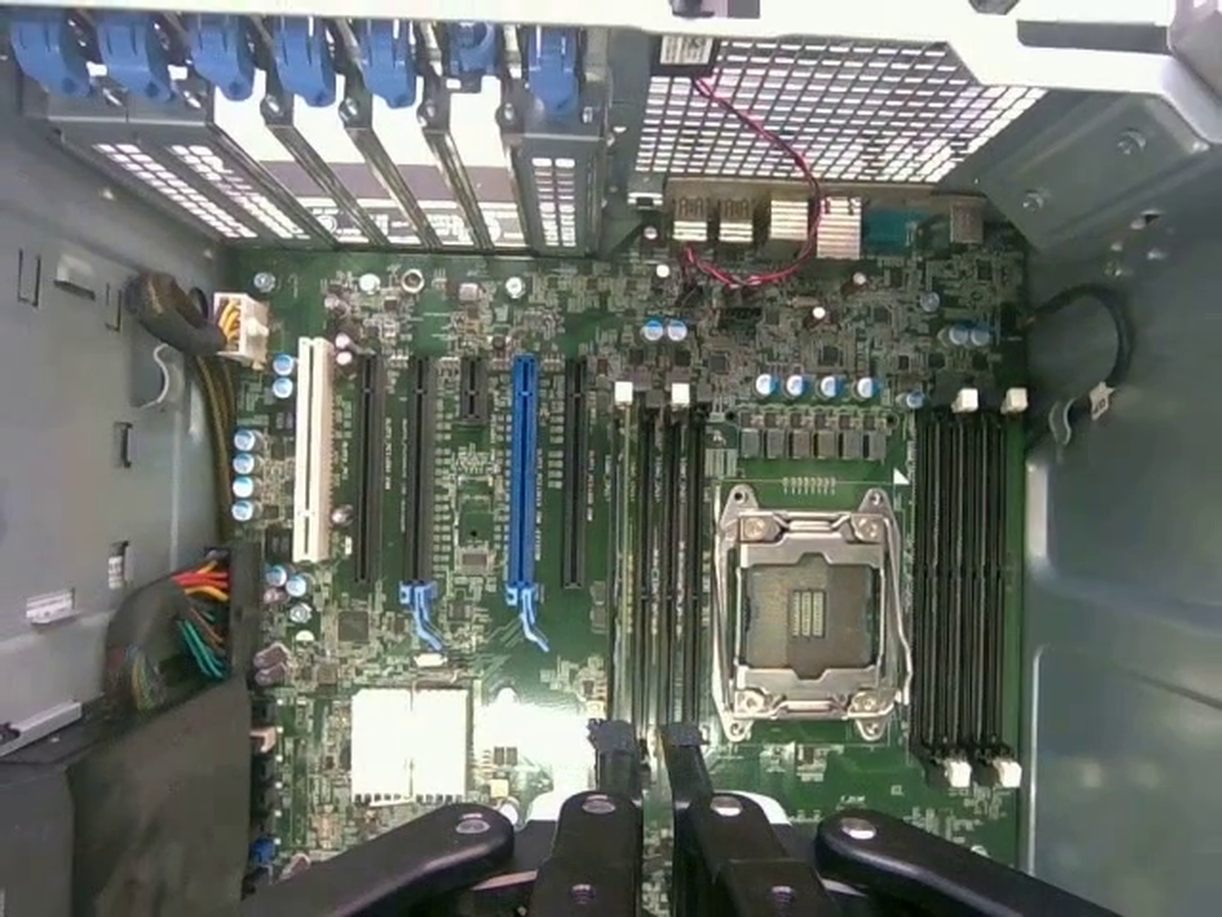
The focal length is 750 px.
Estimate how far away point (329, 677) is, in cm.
29.8
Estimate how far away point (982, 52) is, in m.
0.17
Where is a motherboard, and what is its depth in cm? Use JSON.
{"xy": [558, 495], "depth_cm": 30.5}
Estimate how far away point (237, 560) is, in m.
0.28
